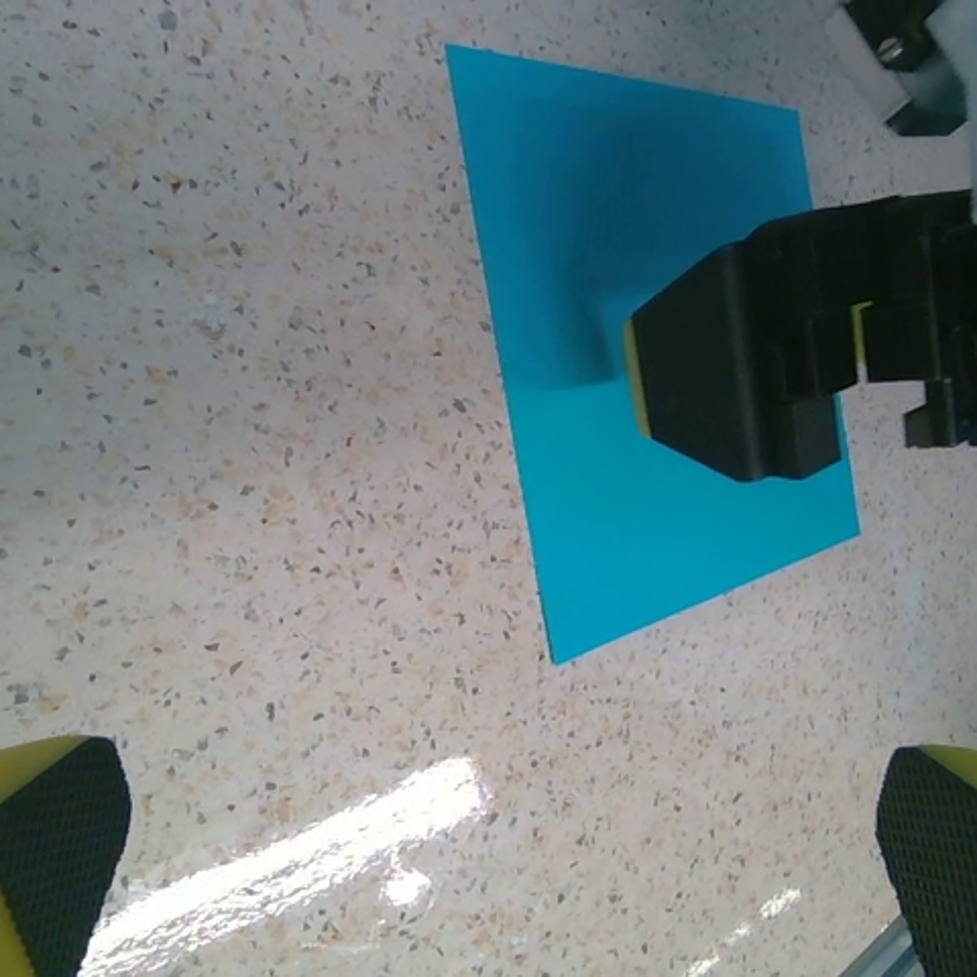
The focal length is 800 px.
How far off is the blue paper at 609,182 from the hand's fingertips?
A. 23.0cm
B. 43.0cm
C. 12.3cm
A
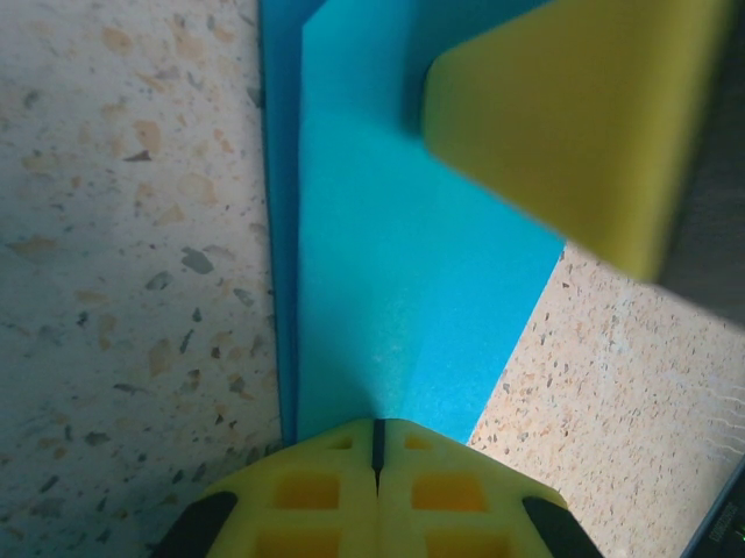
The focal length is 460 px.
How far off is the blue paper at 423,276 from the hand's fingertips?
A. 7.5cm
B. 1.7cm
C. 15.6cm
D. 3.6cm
D
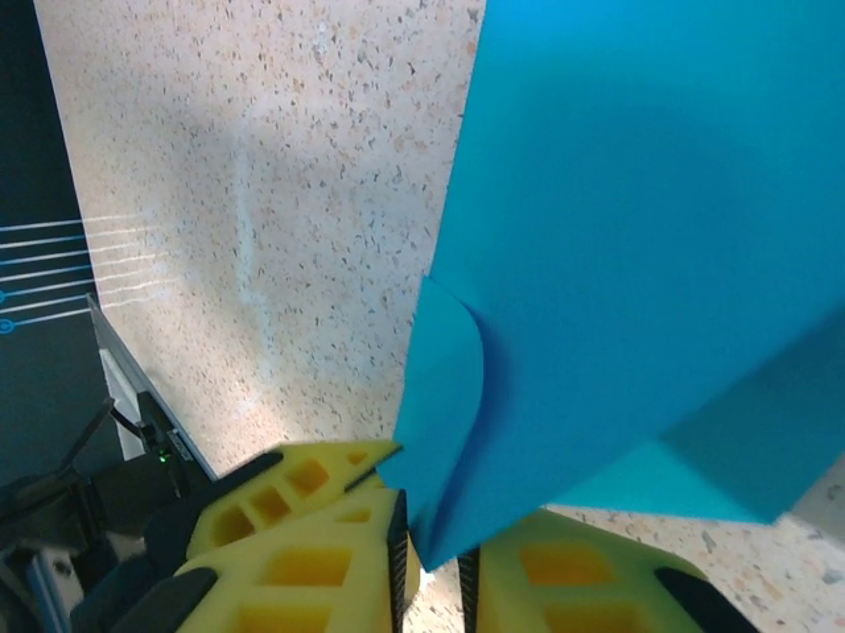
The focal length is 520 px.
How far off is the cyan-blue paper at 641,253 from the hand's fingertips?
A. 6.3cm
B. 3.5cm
A
